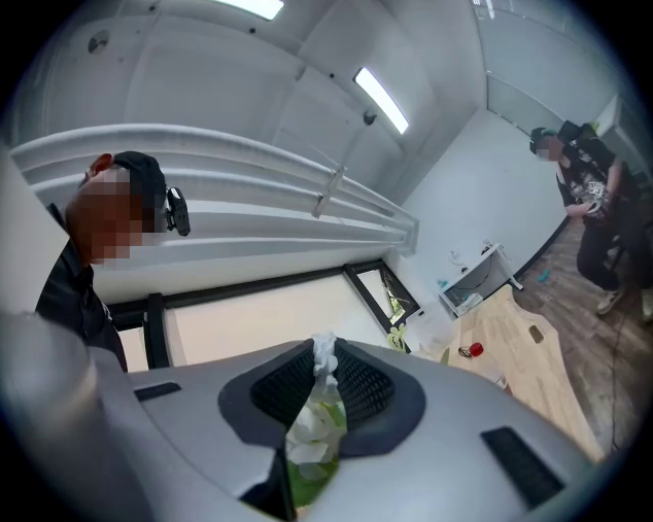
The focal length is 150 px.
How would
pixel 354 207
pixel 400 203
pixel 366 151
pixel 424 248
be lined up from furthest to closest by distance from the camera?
pixel 400 203 → pixel 424 248 → pixel 366 151 → pixel 354 207

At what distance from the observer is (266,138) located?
54.15 inches

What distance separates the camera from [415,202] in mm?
2640

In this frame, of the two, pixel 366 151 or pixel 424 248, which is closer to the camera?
pixel 366 151

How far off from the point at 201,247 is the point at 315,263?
0.864 meters

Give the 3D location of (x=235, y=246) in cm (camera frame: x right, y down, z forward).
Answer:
(-52.3, -8.3, 81.9)

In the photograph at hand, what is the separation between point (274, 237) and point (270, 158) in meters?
0.574

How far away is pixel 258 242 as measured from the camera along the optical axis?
0.934 meters

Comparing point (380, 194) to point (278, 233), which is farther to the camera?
point (380, 194)

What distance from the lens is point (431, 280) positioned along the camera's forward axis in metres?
2.536

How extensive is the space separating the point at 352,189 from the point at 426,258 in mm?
2219

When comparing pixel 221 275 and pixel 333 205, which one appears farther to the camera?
pixel 333 205

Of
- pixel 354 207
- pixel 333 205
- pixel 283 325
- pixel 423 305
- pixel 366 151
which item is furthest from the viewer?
pixel 366 151

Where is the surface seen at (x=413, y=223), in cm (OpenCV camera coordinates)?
(165.2, -70.6, 269.7)

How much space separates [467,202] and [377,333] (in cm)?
252.0

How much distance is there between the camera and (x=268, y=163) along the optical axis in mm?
680

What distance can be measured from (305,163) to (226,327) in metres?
1.084

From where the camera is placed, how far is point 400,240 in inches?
110.26

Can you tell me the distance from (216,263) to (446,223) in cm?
313.0

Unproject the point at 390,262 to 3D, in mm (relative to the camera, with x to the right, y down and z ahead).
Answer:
(963, 15, 2232)

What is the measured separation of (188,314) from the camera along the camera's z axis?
723mm

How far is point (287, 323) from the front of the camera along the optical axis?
1.056 m

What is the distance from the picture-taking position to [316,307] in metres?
1.280
